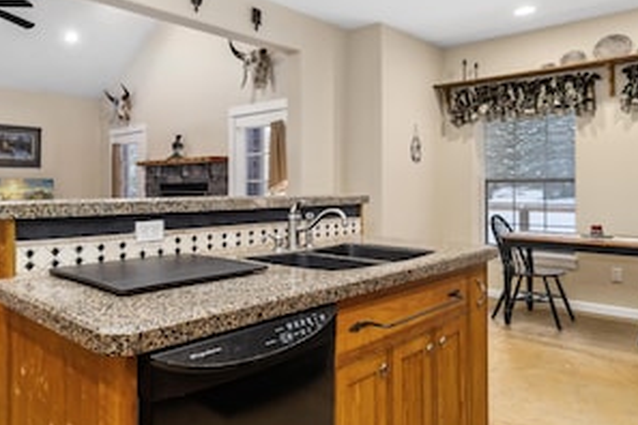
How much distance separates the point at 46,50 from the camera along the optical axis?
660cm

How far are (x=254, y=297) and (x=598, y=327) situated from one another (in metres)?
4.45

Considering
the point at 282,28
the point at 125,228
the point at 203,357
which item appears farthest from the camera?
the point at 282,28

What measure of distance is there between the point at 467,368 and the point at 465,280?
360 millimetres

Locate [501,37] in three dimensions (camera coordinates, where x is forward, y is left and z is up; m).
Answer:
(5.76, -1.74, 1.81)

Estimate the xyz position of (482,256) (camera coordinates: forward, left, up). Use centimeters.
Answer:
(243, -64, -18)

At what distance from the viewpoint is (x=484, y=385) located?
2497mm

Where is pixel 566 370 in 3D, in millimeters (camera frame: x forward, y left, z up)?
(3867, -1503, -1007)

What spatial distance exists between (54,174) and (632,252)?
24.4 ft

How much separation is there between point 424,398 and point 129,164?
22.7ft

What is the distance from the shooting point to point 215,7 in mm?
3808

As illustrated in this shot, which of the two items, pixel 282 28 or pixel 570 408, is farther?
pixel 282 28

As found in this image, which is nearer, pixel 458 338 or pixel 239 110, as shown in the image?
pixel 458 338

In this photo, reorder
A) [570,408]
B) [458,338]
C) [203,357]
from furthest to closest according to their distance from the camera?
[570,408] → [458,338] → [203,357]

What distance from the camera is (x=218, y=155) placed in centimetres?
644

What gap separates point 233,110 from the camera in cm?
624

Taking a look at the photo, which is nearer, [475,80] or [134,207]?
[134,207]

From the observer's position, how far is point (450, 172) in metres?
6.05

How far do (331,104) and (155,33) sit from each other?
3558 mm

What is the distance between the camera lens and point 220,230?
2.11 meters

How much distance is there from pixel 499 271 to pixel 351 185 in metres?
1.91

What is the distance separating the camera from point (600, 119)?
532cm

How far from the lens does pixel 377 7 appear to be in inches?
183
